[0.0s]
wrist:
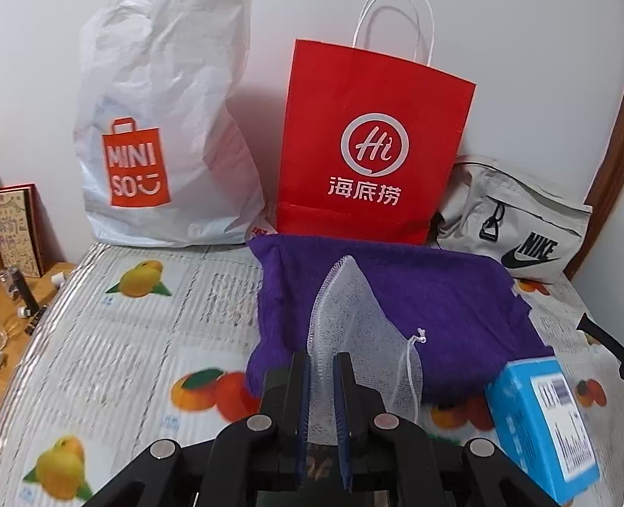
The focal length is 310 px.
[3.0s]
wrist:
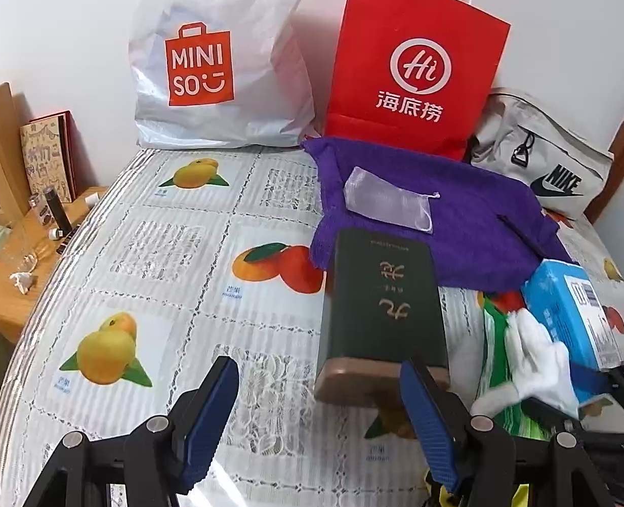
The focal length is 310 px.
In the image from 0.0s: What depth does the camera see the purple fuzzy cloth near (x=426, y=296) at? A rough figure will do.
Somewhere near 15 inches.
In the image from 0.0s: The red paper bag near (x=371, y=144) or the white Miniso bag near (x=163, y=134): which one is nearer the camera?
Looks like the white Miniso bag.
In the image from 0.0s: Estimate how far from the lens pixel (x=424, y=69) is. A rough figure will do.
Approximately 12 inches.
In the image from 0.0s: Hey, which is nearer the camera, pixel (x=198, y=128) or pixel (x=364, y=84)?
Pixel (x=198, y=128) is nearer.
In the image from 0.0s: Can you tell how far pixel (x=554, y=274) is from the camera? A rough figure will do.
Somewhere near 18 inches.
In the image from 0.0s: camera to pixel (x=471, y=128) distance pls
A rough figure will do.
Looks like 18 inches.
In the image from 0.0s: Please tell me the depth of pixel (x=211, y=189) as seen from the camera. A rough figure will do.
It's 13 inches away.
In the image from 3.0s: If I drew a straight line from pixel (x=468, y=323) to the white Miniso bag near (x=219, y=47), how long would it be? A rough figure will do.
About 15 inches, straight-line.
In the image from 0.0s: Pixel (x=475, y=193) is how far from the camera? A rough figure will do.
Approximately 17 inches.
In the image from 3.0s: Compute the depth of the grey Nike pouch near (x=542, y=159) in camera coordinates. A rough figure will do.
About 16 inches from the camera.
